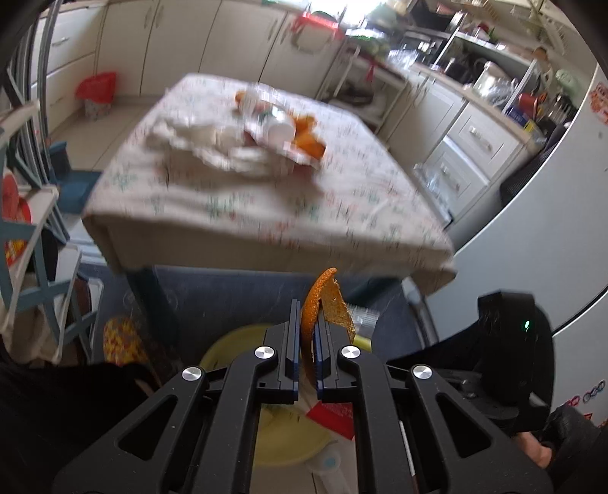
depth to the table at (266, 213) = 223 mm
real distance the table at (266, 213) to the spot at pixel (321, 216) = 64 mm
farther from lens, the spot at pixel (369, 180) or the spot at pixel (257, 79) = the spot at pixel (257, 79)
